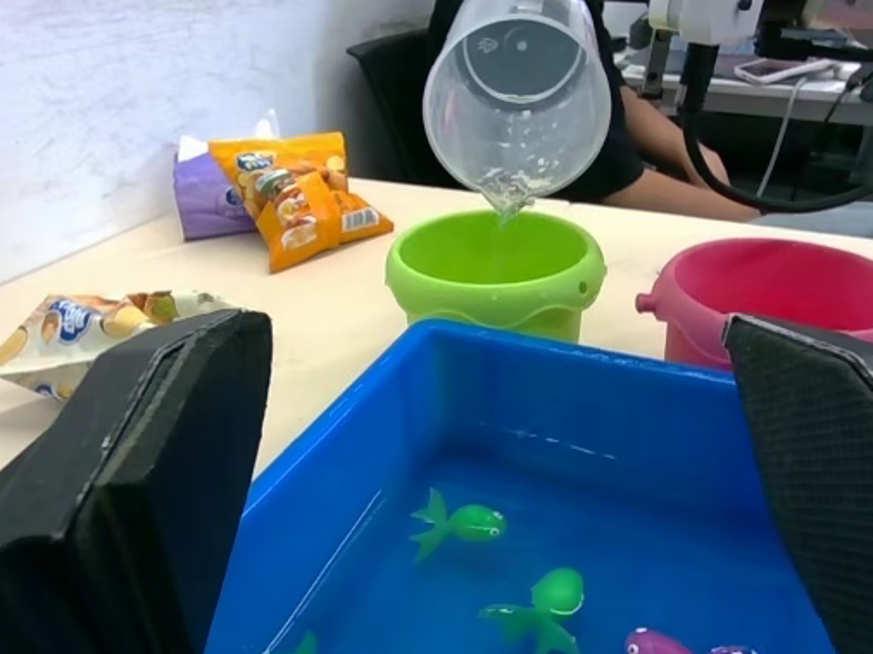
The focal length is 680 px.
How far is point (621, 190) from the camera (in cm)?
92.5
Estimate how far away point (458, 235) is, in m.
0.387
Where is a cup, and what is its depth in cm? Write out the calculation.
Position in the image: (516, 80)
Opposite edges: (423, 105), (598, 61)
Size in the image = √((598 − 423)² + (105 − 61)²) = 180 px
True size ≈ 9.4 cm
Depth = focal length × true size / size in the image = 680 × 9.4 / 180 = 35.5 cm
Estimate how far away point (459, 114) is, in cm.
37.7
